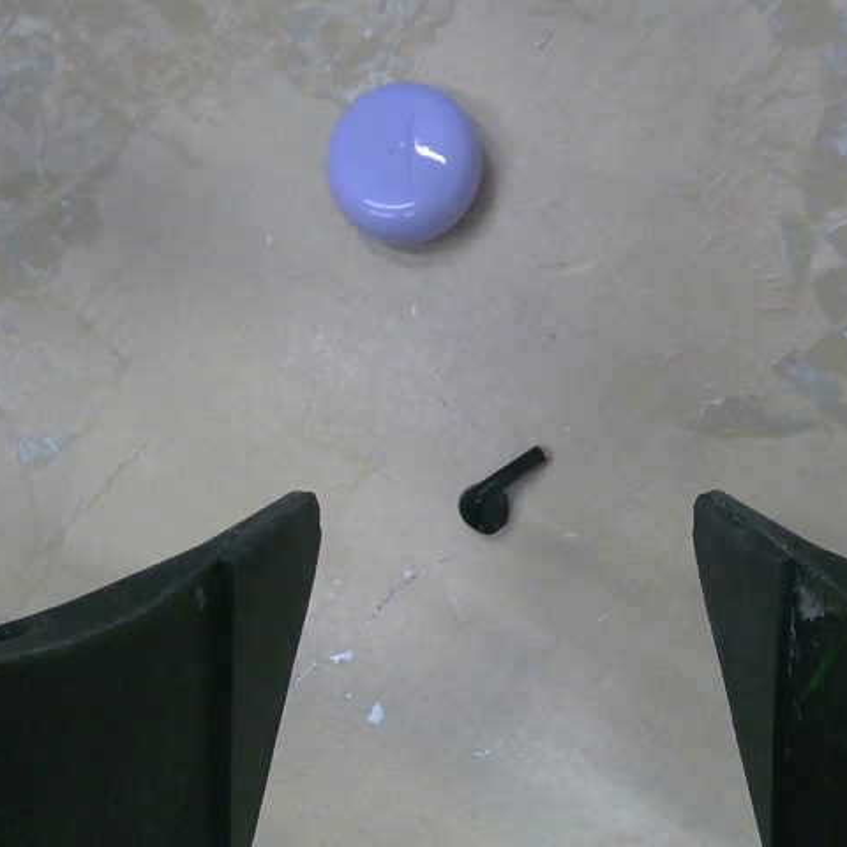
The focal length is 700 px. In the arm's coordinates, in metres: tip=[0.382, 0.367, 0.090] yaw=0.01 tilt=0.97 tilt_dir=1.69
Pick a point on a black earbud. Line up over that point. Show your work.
Black earbud: at (486, 507)
Where the gripper would land: (544, 498)
Offset right in the picture ≈ -0.017 m
Offset up in the picture ≈ -0.003 m
Picture right, in the arm's axes = (cos(yaw), sin(yaw)) = (cos(0.01), sin(0.01)) = (1.000, 0.010)
Picture up, in the arm's axes = (-sin(yaw), cos(yaw)) = (-0.010, 1.000)
Move = offset right × picture right + offset up × picture up = -0.017 × (1.000, 0.010) + (-0.003) × (-0.010, 1.000) = (-0.017, -0.003) m
New position = tip + move = (0.382, 0.367) + (-0.017, -0.003) = (0.365, 0.364) m
Distance to move = √((-0.017)² + (-0.003)²) = 0.017 m
Lined up before the move (within 0.02 m)? 0.017 < 0.02, so yes
